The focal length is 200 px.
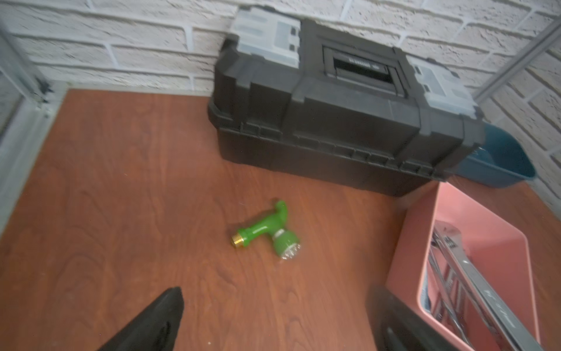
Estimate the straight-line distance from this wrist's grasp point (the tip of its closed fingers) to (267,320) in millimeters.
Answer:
220

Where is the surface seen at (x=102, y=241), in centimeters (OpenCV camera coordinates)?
(-25.0, 8.5, 28.1)

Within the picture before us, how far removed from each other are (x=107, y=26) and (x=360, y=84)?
460mm

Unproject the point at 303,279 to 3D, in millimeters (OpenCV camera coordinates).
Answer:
(40, 147, 305)

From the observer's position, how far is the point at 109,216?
29.9cm

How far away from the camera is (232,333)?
25.5 centimetres

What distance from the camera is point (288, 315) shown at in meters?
0.28

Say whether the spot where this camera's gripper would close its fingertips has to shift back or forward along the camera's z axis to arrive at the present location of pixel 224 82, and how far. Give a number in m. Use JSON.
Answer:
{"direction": "forward", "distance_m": 0.154}

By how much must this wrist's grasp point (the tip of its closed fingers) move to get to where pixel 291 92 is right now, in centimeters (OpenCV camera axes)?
(1.8, -15.3, 15.8)

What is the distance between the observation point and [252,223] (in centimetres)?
33.2

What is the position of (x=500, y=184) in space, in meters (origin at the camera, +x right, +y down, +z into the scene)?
(0.552, 0.016, 0.483)

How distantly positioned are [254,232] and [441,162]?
314 mm

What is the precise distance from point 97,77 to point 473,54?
0.93 meters

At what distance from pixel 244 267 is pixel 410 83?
1.231 ft

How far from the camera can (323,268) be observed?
1.047 ft

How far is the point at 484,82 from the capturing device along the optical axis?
60.5 centimetres

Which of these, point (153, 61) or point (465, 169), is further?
point (465, 169)

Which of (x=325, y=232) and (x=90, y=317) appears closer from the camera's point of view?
(x=90, y=317)

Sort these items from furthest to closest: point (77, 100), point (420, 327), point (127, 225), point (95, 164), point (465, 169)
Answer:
point (465, 169) > point (77, 100) > point (95, 164) > point (127, 225) > point (420, 327)

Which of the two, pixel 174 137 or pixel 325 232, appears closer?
pixel 325 232

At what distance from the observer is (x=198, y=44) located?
40.2 cm

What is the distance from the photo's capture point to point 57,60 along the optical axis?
383 millimetres

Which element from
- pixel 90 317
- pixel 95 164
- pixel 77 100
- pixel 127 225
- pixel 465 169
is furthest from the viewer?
pixel 465 169

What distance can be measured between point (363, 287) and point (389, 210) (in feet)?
0.53

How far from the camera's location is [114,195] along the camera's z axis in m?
0.32

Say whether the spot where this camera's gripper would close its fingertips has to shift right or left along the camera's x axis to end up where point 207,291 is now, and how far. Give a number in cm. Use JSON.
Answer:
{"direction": "left", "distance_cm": 9.8}

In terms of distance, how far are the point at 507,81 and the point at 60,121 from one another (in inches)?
44.78
